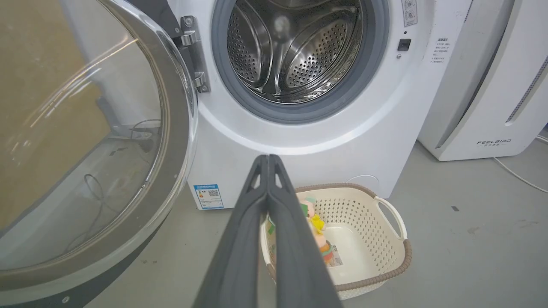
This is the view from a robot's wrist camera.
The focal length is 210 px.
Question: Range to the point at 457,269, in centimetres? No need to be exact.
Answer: 50 cm.

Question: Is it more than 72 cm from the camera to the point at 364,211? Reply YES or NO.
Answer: NO

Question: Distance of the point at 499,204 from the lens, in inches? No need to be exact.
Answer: 25 in from the camera.

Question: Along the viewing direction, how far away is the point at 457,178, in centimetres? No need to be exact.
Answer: Somewhere near 74 cm.

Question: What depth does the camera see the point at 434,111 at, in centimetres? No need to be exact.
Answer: Close to 80 cm.

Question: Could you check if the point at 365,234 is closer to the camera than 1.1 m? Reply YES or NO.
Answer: YES

